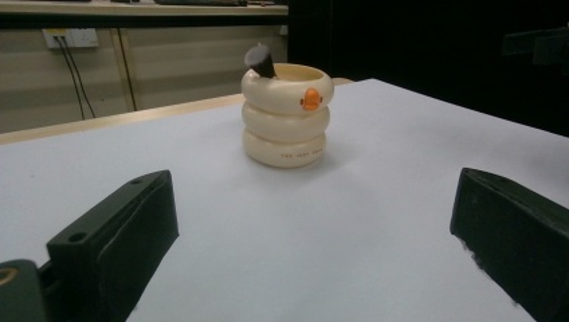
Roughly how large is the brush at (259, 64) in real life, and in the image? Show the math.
True size ≈ 2.9 cm
Opposite edges: (255, 47), (262, 76)
Size in the image = sqrt((262 - 255)^2 + (76 - 47)^2) = 30 px
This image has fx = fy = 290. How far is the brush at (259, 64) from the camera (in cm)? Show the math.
Distance from the camera = focal length * true size / size in the image = 290 * 2.9 / 30 = 28.0 cm
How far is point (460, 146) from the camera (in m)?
0.410
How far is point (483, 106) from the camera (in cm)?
94.5
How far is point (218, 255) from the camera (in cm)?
22.1
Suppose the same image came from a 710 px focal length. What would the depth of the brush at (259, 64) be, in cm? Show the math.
Distance from the camera = focal length * true size / size in the image = 710 * 2.9 / 30 = 68.6 cm
